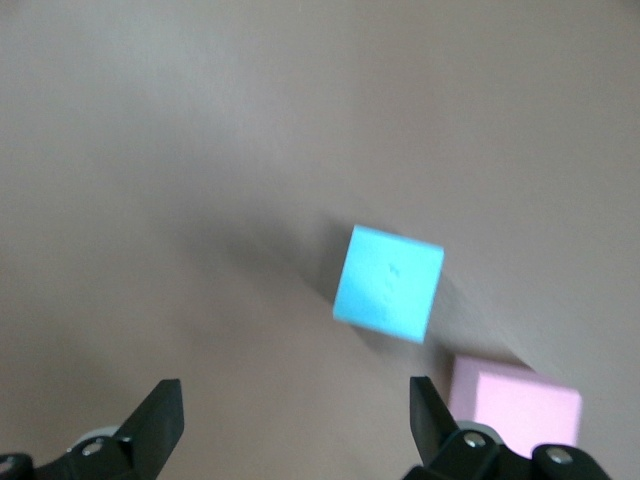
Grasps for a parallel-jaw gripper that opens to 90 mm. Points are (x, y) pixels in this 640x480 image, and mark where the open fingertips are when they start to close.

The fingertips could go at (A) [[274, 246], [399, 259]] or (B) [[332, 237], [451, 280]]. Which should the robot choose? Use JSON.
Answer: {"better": "B", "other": "finger_hits_object"}

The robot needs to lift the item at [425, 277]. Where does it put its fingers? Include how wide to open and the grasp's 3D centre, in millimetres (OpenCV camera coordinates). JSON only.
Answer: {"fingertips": [[329, 268], [441, 297]], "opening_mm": 79, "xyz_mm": [43, 29, 269]}

